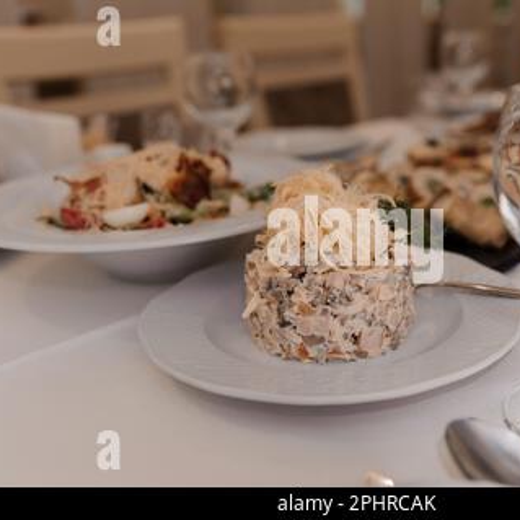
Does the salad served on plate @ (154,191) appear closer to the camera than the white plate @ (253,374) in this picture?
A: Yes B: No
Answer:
B
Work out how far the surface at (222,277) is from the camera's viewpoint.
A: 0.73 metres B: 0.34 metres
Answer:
A
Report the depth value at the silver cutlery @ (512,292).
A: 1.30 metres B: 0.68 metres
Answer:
B
